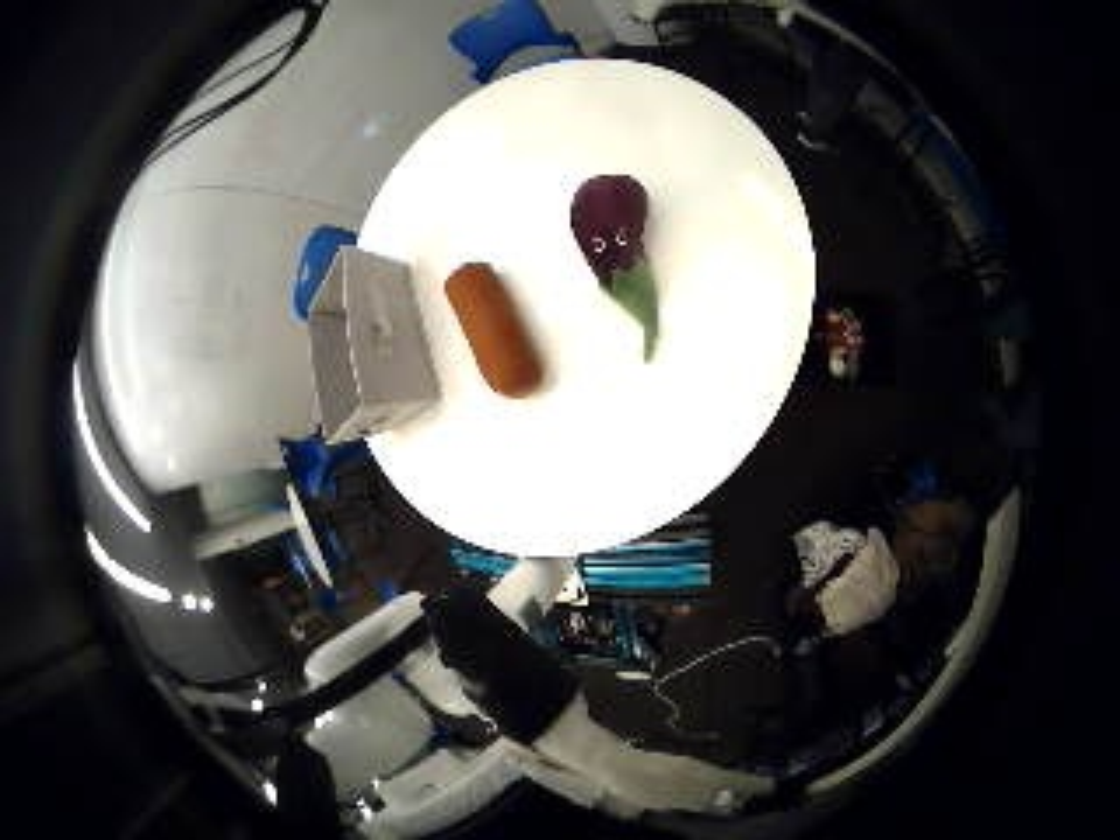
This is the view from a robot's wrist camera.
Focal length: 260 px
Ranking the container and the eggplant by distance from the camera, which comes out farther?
The container.
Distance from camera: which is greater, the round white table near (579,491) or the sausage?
The round white table.
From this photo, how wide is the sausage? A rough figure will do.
Approximately 73 millimetres.
